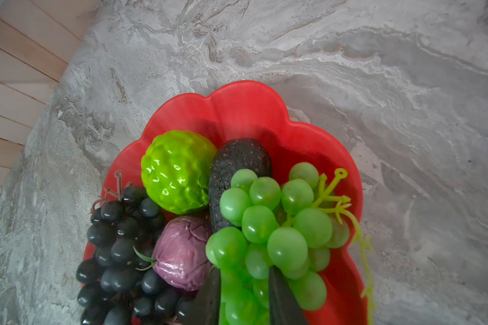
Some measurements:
With respect to the gripper's fingertips, which is closer: the purple-pink ball at [182, 266] or the bumpy lime-green ball at [180, 154]?
Answer: The purple-pink ball
Considering only up and down in the image, which one takes the gripper toward the red petalled fruit bowl at [243, 110]?
Answer: Up
